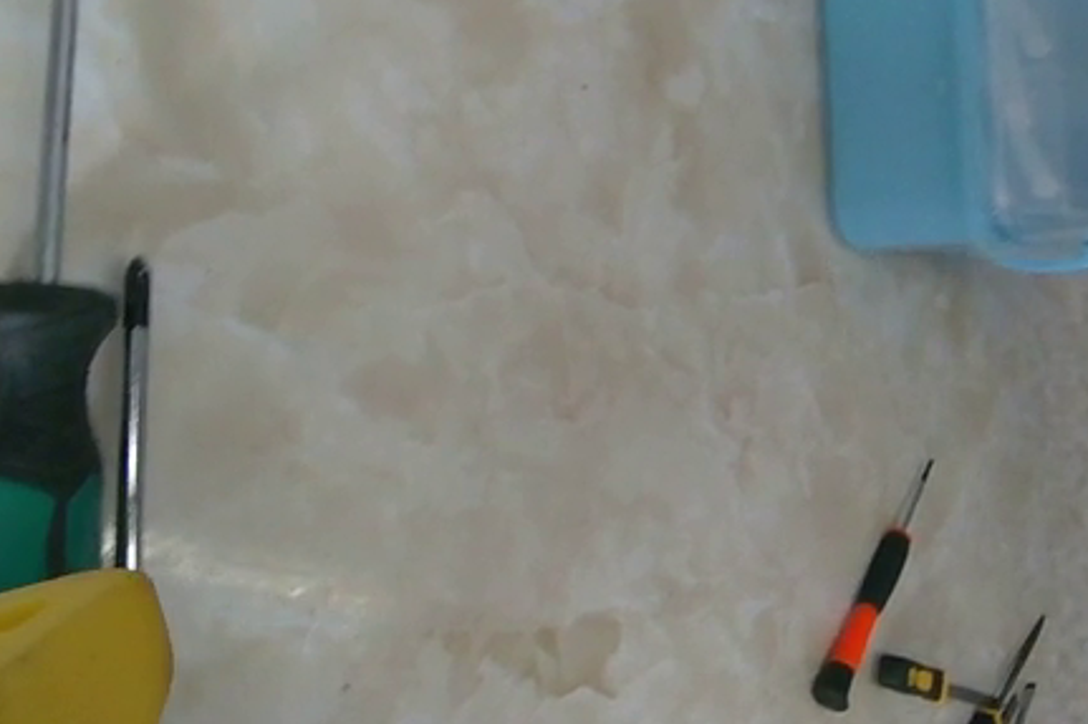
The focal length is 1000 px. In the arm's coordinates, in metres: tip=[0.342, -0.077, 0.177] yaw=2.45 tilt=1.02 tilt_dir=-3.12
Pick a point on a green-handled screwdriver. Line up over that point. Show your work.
Green-handled screwdriver: pixel (29, 462)
Going straight down, the gripper lands at: (49, 517)
Offset right in the picture: about -0.003 m
Offset up in the picture: about 0.010 m
Picture right, in the arm's axes = (cos(yaw), sin(yaw)) = (cos(2.45), sin(2.45)) = (-0.770, 0.638)
Picture up, in the arm's axes = (-sin(yaw), cos(yaw)) = (-0.638, -0.770)
Move = offset right * picture right + offset up * picture up = -0.003 * (-0.770, 0.638) + 0.010 * (-0.638, -0.770) = (-0.004, -0.010) m
New position = tip + move = (0.342, -0.077) + (-0.004, -0.010) = (0.338, -0.087) m
Distance to move = sqrt((-0.004)^2 + (-0.010)^2) = 0.011 m
Lined up before moving (within 0.02 m)? 0.011 < 0.02, so yes
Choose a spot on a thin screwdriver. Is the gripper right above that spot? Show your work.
Thin screwdriver: pixel (831, 687)
Going straight down, the gripper lands at: (49, 517)
Offset right in the picture: about 0.315 m
Offset up in the picture: about -0.097 m
Picture right, in the arm's axes = (cos(yaw), sin(yaw)) = (cos(2.45), sin(2.45)) = (-0.770, 0.638)
Picture up, in the arm's axes = (-sin(yaw), cos(yaw)) = (-0.638, -0.770)
Move = offset right * picture right + offset up * picture up = 0.315 * (-0.770, 0.638) + (-0.097) * (-0.638, -0.770) = (-0.181, 0.276) m
New position = tip + move = (0.342, -0.077) + (-0.181, 0.276) = (0.161, 0.199) m
Distance to move = sqrt((-0.181)^2 + 0.276^2) = 0.330 m
Lined up (within 0.02 m)? 0.330 >= 0.02, so no
